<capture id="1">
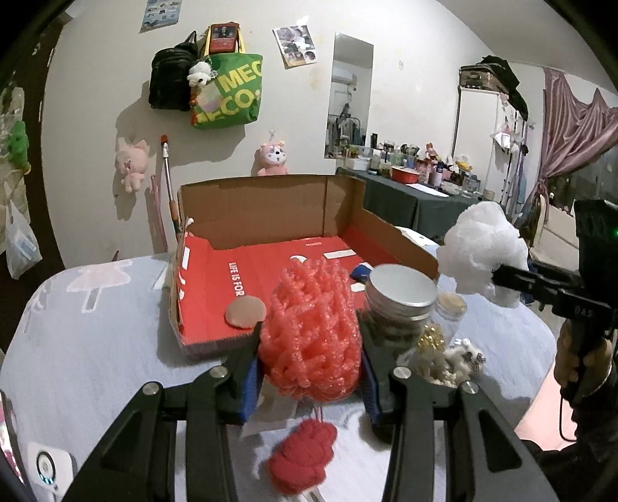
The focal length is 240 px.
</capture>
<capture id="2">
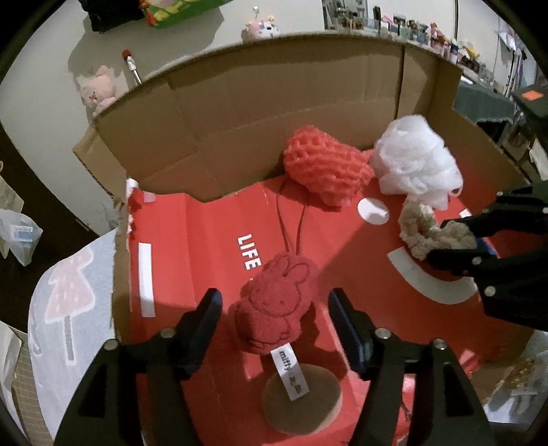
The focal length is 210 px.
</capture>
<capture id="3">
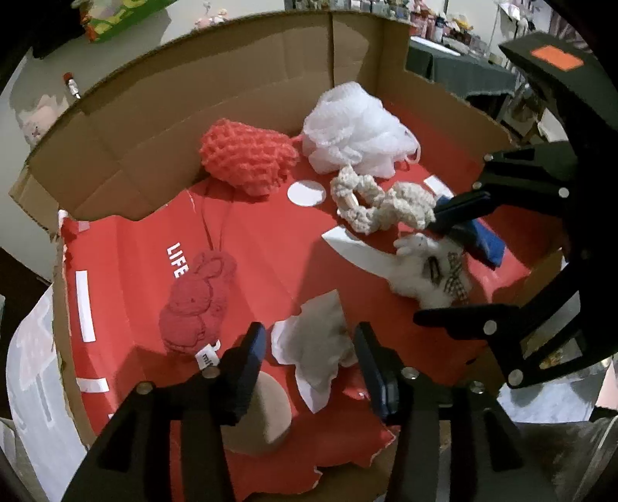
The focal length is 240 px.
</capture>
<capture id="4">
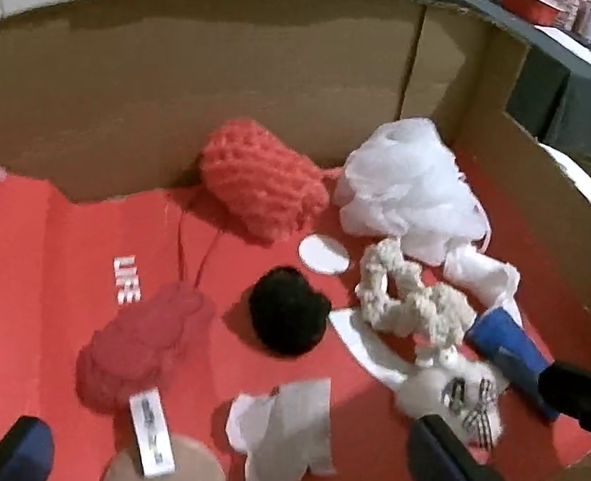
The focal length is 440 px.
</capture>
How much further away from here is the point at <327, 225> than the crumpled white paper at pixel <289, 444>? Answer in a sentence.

Depth-wise, the point at <327, 225> exceeds the crumpled white paper at pixel <289, 444> by 4.7 inches.

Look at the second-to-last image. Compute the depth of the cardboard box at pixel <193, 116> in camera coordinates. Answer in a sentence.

The camera depth at the cardboard box at pixel <193, 116> is 5.7 inches.

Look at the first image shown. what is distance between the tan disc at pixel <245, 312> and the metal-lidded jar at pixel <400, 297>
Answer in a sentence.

Measured point to point, the tan disc at pixel <245, 312> and the metal-lidded jar at pixel <400, 297> are 7.8 inches apart.

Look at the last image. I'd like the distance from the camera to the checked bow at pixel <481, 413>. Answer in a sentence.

The checked bow at pixel <481, 413> lies at roughly 7.7 inches from the camera.

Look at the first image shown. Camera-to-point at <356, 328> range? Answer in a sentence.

Looking through the camera, the point at <356, 328> is about 3.5 inches away.

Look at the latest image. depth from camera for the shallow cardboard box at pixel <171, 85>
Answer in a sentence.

The shallow cardboard box at pixel <171, 85> has a depth from the camera of 9.4 inches.

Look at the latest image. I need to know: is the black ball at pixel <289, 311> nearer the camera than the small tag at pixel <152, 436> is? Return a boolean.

false

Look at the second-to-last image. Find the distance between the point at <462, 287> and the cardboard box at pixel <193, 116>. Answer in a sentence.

The point at <462, 287> and the cardboard box at pixel <193, 116> are 9.3 inches apart.

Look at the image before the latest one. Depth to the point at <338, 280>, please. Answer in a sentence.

The depth of the point at <338, 280> is 6.0 inches.

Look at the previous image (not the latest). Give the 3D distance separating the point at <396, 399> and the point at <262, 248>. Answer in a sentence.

The point at <262, 248> lies at a distance from the point at <396, 399> of about 5.2 inches.

